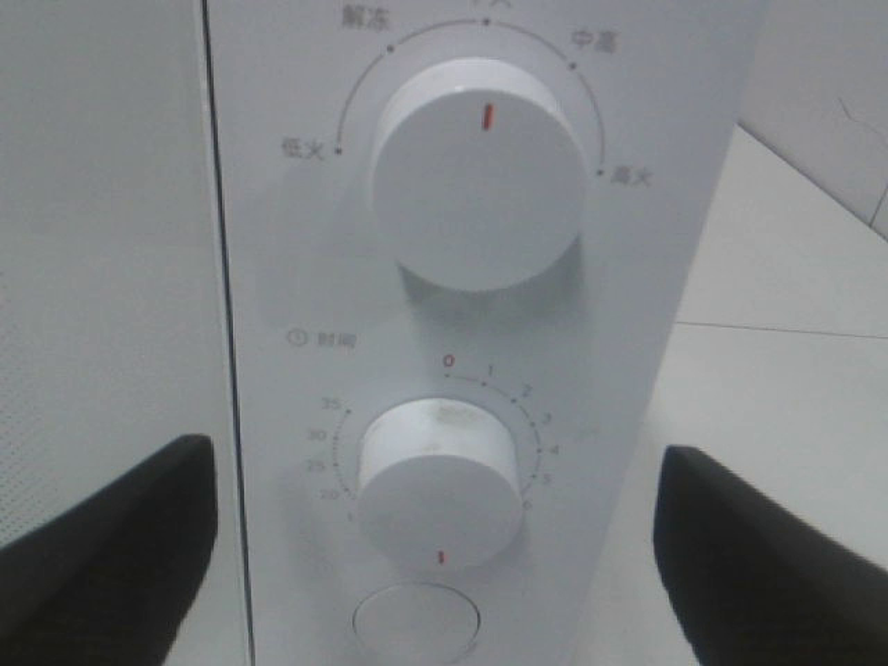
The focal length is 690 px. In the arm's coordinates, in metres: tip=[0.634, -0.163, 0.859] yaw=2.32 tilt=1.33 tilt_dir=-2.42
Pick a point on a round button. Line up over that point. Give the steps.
Round button: pixel (418, 626)
Where the gripper would land: below the image
Error right in the image ~ -0.001 m
Error up in the image ~ 0.035 m
Image right, in the arm's axes = (cos(yaw), sin(yaw)) = (cos(2.32), sin(2.32)) = (-0.681, 0.732)
Image up, in the arm's axes = (-sin(yaw), cos(yaw)) = (-0.732, -0.681)
Move = error right * image right + error up * image up = -0.001 * (-0.681, 0.732) + 0.035 * (-0.732, -0.681) = (-0.025, -0.025) m
Target = tip + move = (0.634, -0.163) + (-0.025, -0.025) = (0.609, -0.188) m
Length of the move = sqrt((-0.025)**2 + (-0.025)**2) = 0.035 m
Already lined up (within 0.02 m)? 0.035 >= 0.02, so no
